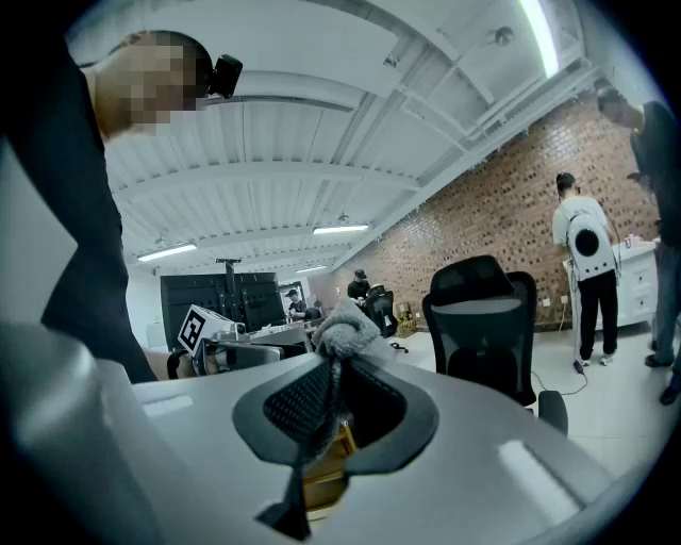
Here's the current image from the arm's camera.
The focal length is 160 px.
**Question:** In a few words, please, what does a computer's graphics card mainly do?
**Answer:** Renders images for display

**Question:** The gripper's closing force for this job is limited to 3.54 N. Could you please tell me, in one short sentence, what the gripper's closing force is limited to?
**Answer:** The gripper's closing force is limited to 3.54 N.

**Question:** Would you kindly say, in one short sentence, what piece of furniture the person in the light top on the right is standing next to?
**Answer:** The person is standing next to a white cabinet.

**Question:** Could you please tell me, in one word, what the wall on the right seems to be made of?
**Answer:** Brick

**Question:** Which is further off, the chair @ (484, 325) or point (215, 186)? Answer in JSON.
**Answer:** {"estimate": "point (215, 186)"}

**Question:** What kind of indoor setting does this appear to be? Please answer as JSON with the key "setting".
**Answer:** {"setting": "office or workshop"}

